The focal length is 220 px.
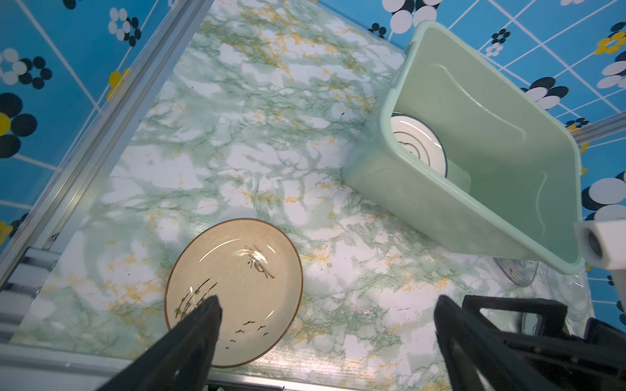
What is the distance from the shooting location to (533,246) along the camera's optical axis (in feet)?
0.919

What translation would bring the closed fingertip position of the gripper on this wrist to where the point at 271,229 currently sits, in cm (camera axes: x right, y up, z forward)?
(-8.1, -1.7, 24.8)

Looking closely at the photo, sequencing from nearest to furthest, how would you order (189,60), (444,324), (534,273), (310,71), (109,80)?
(444,324) → (109,80) → (189,60) → (310,71) → (534,273)

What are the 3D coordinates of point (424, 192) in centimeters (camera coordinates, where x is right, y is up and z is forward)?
(13.7, -1.0, 30.0)

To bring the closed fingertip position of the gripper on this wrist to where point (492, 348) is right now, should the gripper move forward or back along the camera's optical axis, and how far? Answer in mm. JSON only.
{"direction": "back", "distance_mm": 29}

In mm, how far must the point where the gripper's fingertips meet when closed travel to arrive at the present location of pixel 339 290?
312

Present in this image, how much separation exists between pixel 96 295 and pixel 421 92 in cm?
59.5

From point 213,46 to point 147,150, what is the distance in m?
0.228

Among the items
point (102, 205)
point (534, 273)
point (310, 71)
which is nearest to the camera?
point (102, 205)

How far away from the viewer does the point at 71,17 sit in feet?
0.898

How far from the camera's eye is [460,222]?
1.050 feet

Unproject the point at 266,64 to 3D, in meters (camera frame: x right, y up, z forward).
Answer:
(-0.119, 0.234, 0.455)

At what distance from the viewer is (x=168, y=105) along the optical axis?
1.226 ft

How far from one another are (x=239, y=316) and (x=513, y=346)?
1.022 ft

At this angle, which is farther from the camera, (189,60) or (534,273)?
(534,273)

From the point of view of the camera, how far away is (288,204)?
1.283ft

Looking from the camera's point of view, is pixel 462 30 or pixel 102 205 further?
pixel 462 30

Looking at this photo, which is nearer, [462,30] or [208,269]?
[208,269]

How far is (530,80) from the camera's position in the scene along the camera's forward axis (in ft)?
2.129

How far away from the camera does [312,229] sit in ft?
1.294

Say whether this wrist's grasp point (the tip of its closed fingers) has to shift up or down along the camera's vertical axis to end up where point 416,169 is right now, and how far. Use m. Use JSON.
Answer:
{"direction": "up", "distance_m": 0.066}

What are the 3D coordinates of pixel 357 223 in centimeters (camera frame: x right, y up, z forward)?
(6.7, -7.2, 42.6)

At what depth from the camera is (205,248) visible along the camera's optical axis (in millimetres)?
320

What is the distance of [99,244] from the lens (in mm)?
297

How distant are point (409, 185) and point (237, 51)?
1.344 ft

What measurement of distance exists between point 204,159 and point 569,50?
0.897 metres

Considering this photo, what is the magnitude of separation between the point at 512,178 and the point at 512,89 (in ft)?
0.587
